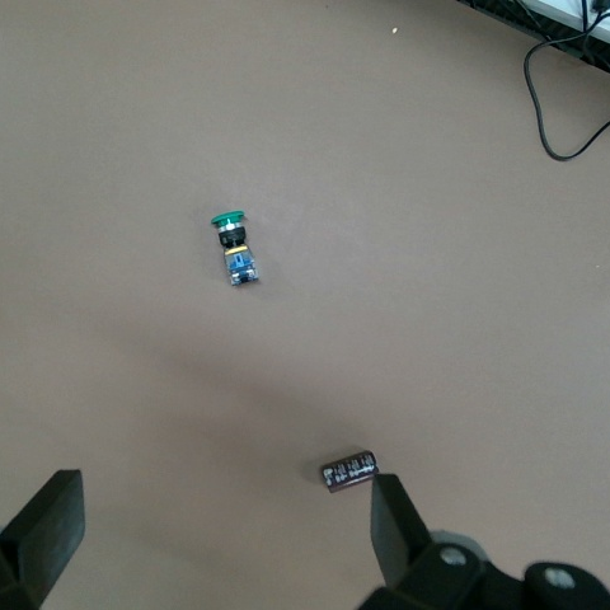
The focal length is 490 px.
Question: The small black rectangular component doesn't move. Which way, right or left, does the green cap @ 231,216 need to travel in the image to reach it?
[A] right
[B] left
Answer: A

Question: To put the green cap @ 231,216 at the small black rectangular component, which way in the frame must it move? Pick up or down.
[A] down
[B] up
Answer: A

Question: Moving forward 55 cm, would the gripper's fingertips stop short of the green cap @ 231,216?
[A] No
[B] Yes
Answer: A

